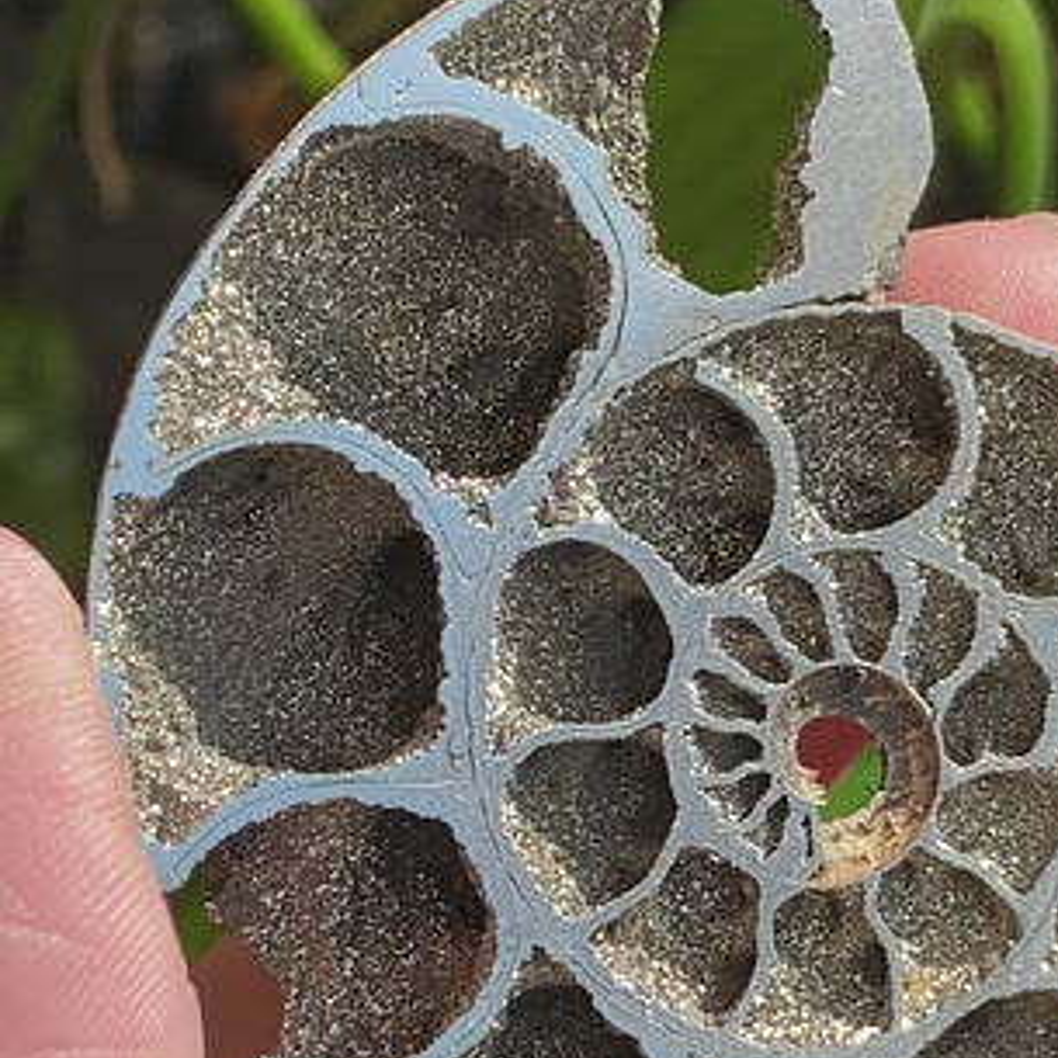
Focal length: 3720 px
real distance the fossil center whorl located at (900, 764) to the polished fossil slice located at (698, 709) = 1.1cm
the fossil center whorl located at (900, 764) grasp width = 1.0cm
